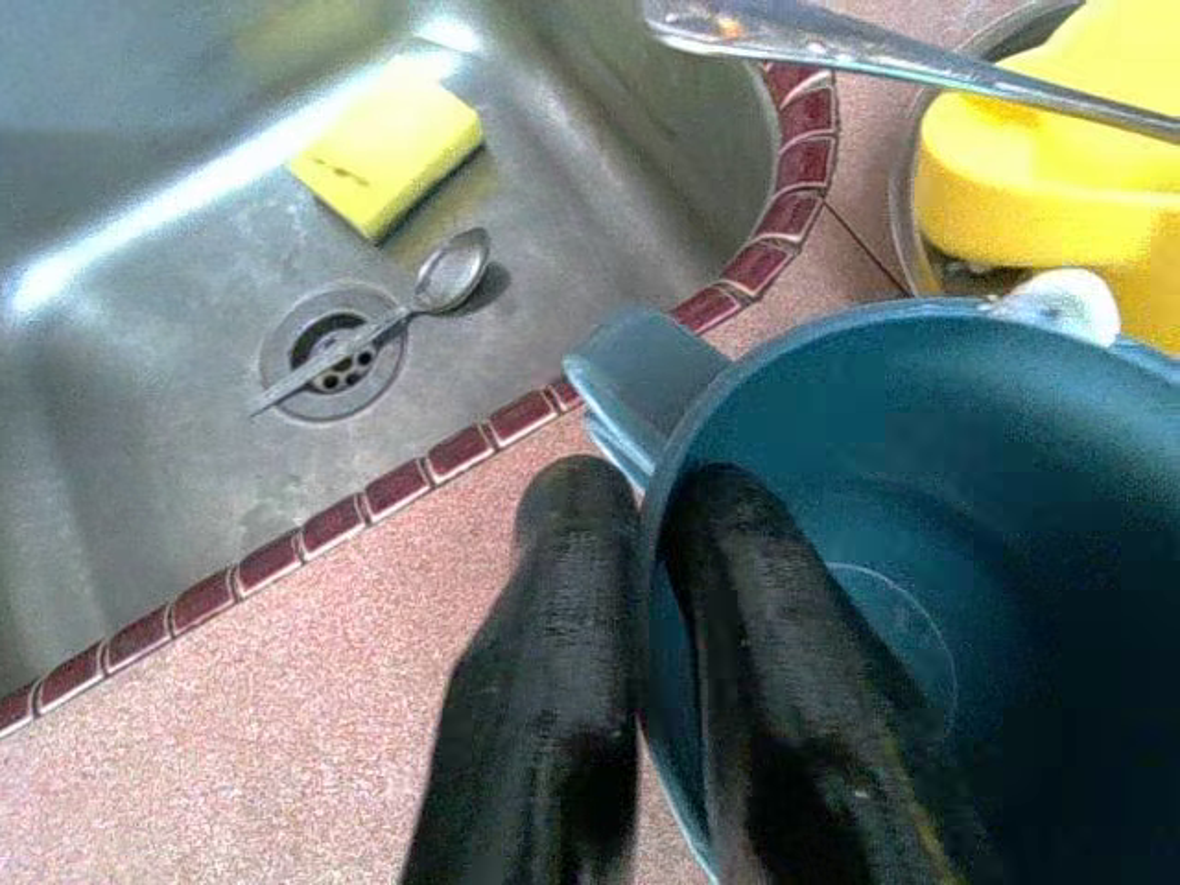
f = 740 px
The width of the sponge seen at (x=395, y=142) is 9.6 cm.
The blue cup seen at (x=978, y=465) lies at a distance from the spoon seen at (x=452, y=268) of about 34.9 cm.
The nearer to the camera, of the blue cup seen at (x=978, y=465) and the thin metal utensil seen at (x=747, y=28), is the blue cup.
